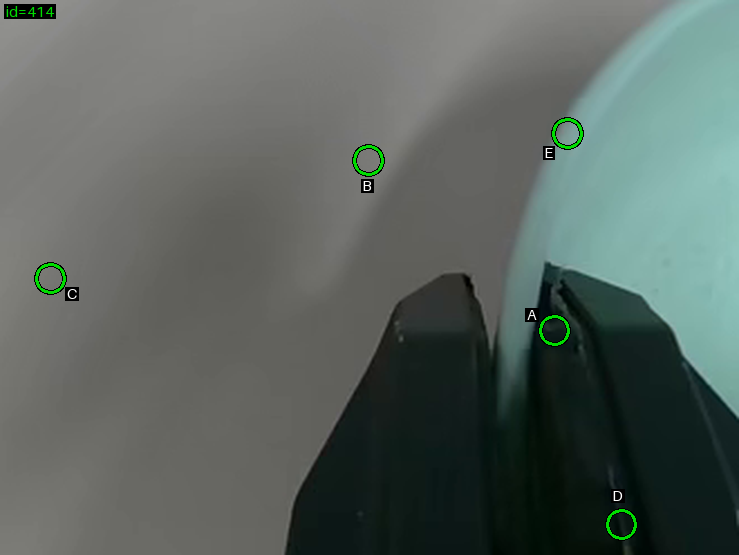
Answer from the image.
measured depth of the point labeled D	6.4 centimetres
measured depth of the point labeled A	7.8 centimetres
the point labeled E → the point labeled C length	9.1 centimetres
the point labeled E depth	8.8 centimetres
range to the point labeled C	14.3 centimetres
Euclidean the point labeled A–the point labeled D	1.9 centimetres
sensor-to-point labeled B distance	16.5 centimetres
